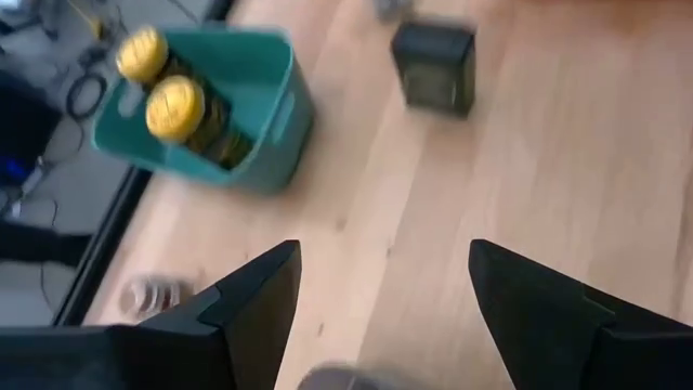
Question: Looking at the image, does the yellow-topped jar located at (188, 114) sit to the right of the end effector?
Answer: No.

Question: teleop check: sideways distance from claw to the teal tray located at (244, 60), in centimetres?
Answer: Left 11.8 centimetres.

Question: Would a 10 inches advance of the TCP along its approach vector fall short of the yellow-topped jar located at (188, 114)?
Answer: No.

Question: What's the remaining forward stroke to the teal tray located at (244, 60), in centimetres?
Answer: Approx. 28.5 centimetres.

